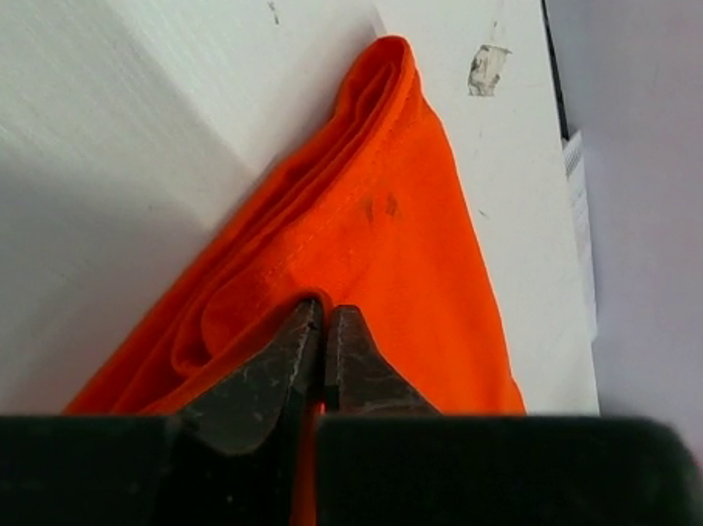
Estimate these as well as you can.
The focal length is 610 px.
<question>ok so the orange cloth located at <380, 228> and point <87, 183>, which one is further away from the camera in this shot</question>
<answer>The orange cloth located at <380, 228>.</answer>
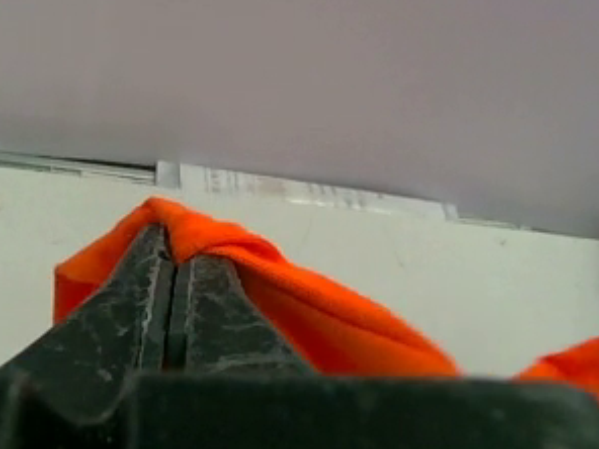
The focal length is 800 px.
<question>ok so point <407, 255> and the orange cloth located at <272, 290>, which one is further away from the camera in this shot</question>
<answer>Point <407, 255>.</answer>
